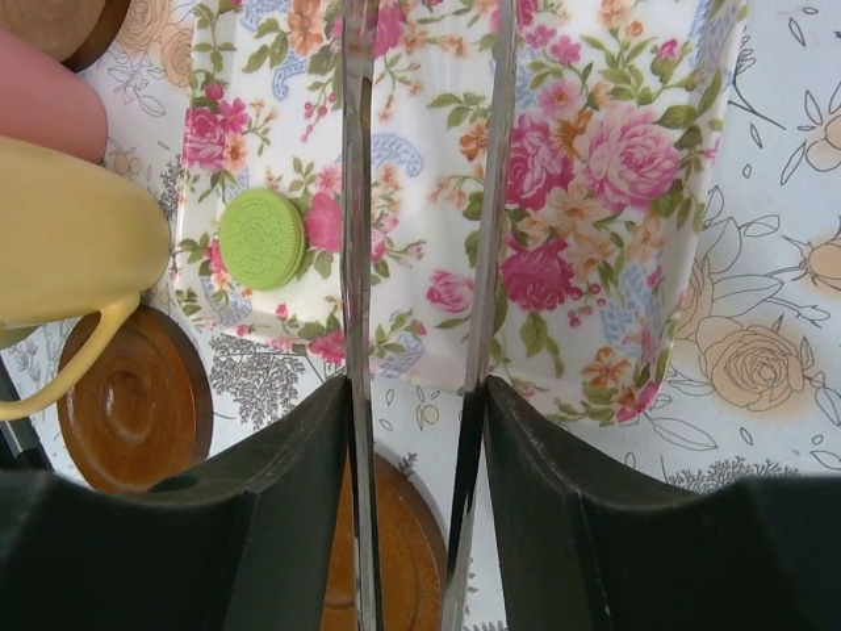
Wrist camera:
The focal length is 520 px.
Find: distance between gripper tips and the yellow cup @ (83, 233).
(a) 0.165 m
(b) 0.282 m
a
